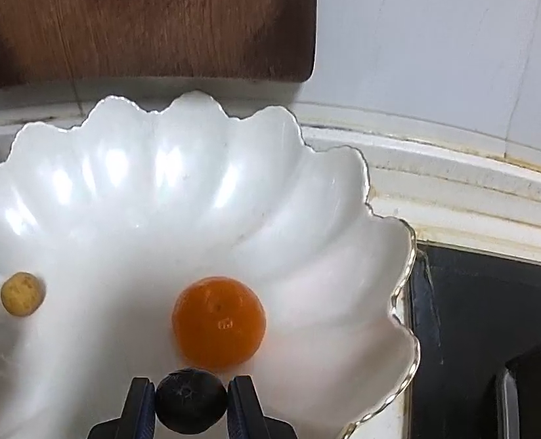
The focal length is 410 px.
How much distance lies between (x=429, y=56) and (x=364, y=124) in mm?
72

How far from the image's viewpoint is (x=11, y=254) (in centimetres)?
22.9

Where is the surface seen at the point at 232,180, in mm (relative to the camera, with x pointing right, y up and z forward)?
(-25, 26, 272)

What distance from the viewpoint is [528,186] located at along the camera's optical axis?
27.4cm

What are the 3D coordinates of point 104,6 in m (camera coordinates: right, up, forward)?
(-0.093, 0.135, 0.210)

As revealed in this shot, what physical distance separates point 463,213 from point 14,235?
332mm

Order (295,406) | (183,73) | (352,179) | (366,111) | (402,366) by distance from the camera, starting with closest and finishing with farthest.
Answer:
(402,366) < (295,406) < (352,179) < (183,73) < (366,111)

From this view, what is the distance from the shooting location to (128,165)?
27.3cm

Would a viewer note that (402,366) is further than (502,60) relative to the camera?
No

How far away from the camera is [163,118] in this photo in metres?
0.275

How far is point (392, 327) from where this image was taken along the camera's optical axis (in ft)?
0.510

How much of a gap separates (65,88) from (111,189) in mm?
106

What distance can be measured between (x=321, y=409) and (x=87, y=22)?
253 millimetres

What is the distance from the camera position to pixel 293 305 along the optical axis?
8.60 inches

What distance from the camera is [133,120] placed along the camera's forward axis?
0.271m

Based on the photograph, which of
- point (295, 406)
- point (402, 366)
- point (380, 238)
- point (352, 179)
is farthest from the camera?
point (352, 179)

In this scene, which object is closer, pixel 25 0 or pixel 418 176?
pixel 25 0

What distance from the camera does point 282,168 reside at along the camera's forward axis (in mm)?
256

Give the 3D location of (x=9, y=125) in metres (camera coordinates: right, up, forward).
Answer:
(-0.235, 0.097, 0.313)

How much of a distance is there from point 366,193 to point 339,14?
11.8 cm

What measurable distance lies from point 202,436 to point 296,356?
0.060m

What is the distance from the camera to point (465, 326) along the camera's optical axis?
22.0cm

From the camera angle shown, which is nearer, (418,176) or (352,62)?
(352,62)
